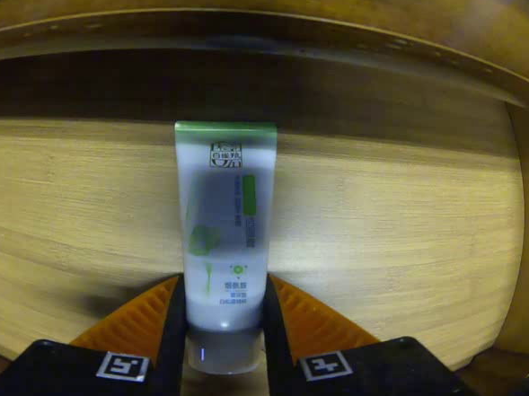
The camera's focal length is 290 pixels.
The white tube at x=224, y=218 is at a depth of 11.4 centimetres.
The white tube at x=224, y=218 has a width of 3.5 centimetres.
